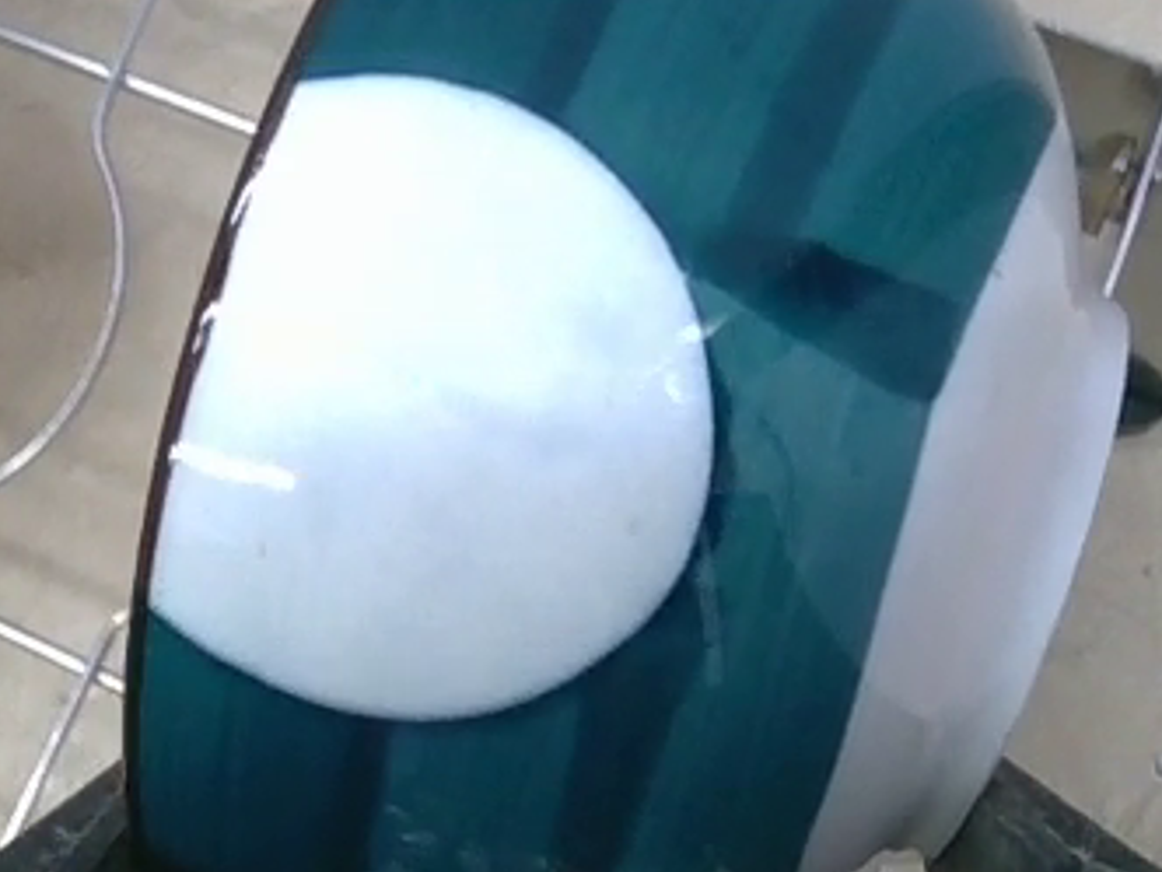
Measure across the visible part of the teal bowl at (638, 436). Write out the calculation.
Physical span ≈ 7.2 cm
Edges: (206, 295), (1069, 583)
Apparent span = sqrt((1069 - 206)^2 + (583 - 295)^2) = 910 px
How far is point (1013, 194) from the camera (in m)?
0.114
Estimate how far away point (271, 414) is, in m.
0.108
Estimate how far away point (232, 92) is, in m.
0.278
